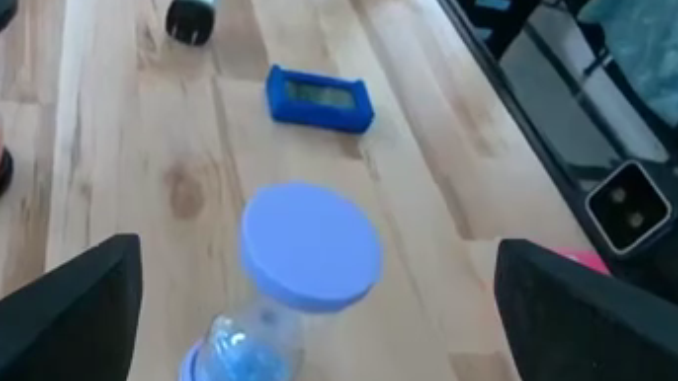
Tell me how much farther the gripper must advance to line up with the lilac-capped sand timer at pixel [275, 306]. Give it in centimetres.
6.7 centimetres
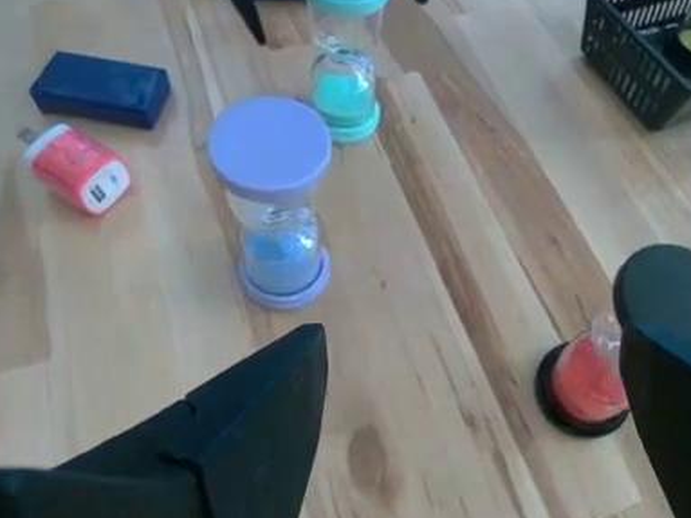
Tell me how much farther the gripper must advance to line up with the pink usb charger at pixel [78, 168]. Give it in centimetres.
17.6 centimetres
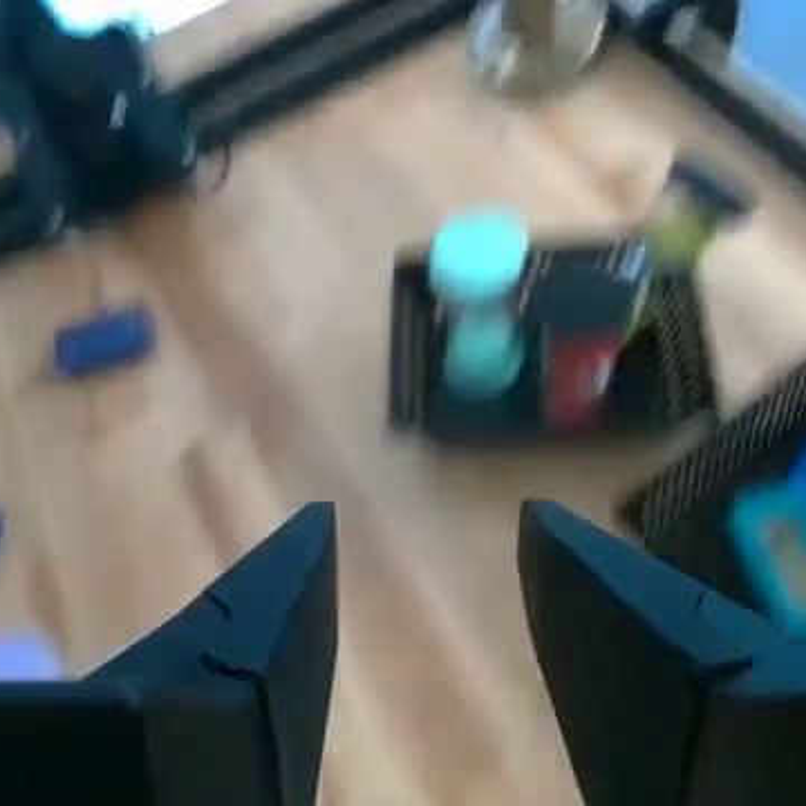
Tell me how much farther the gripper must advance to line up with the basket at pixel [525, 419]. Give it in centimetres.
25.6 centimetres
